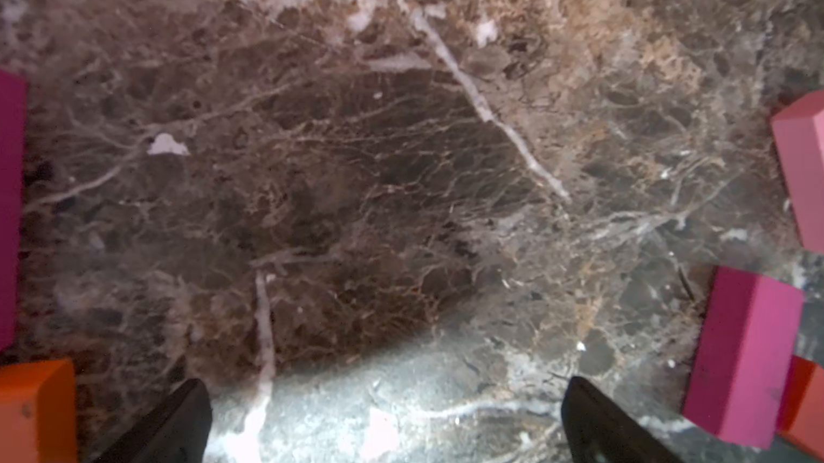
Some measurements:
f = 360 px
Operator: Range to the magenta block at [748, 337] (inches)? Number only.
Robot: 5.4
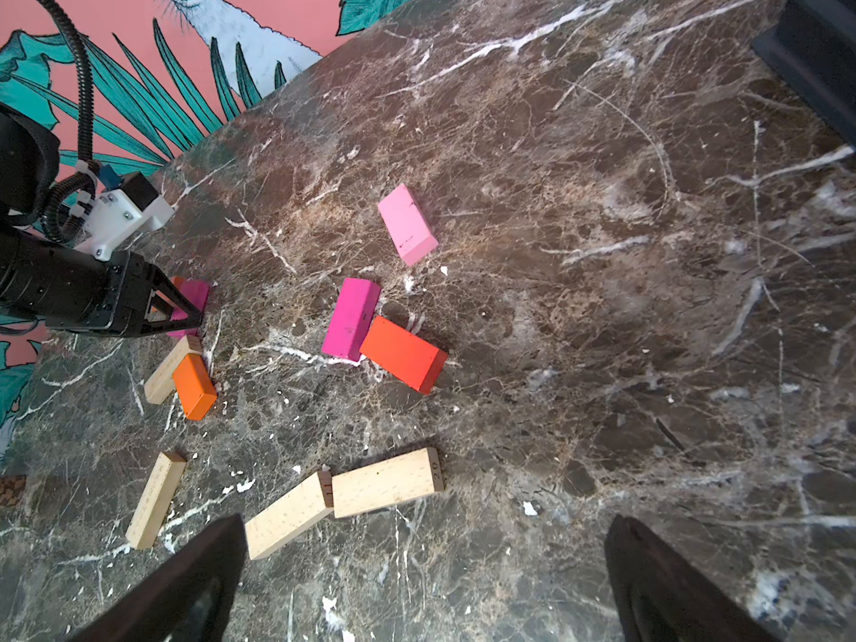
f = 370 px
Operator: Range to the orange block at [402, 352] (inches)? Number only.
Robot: 10.1
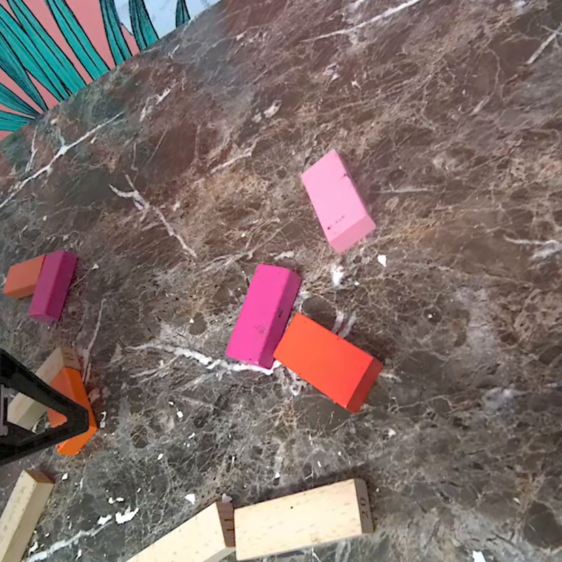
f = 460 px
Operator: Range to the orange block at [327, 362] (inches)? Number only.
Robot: 10.0
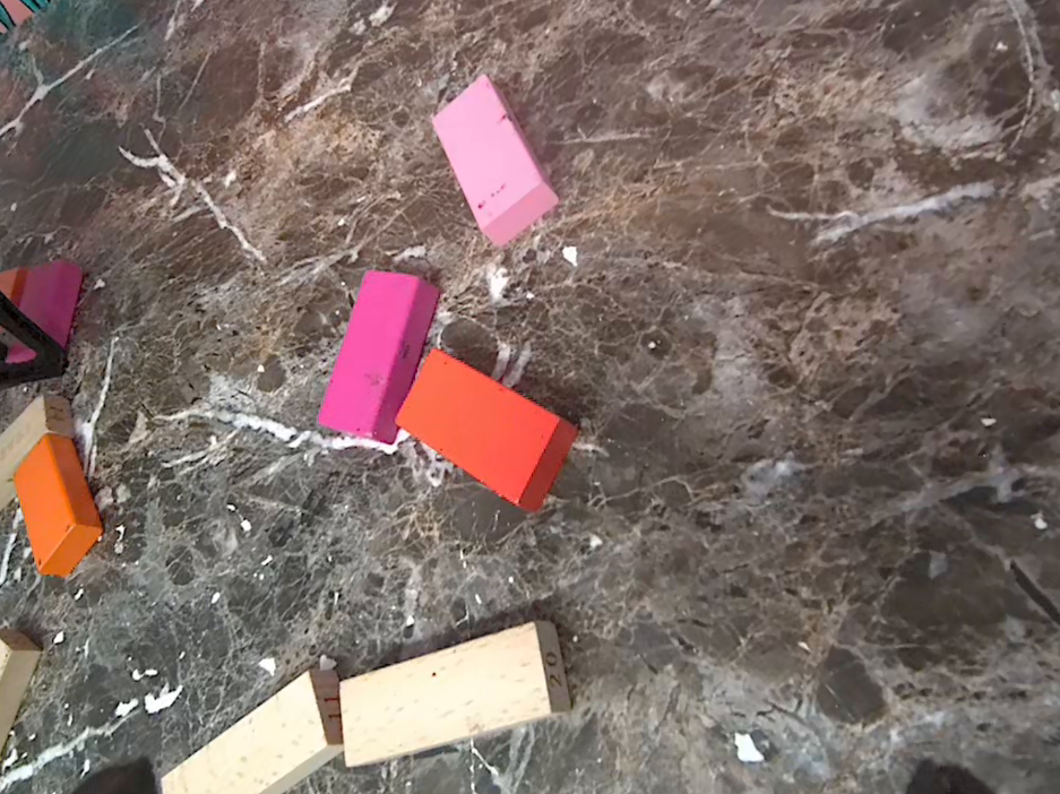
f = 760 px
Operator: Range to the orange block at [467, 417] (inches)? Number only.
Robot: 10.2
